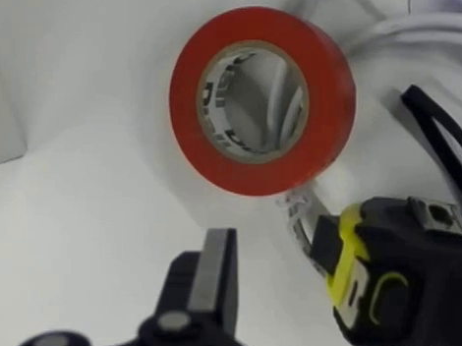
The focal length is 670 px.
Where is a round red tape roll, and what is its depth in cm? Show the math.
Location: (244, 32)
Edge pixels: (176, 61), (344, 145)
Apparent size = √((344 − 176)² + (145 − 61)²) = 188 px
True size ≈ 6.8 cm
Distance = focal length × true size / apparent size = 670 × 6.8 / 188 = 24.2 cm
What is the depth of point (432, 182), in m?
0.26
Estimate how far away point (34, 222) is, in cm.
28.0
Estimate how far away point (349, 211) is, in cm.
23.3
